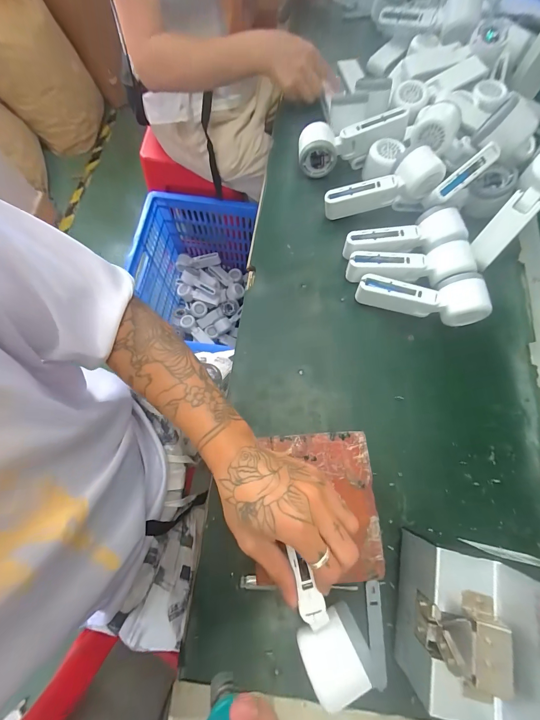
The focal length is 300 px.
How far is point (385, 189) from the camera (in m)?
0.426
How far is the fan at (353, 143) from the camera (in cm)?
47.8
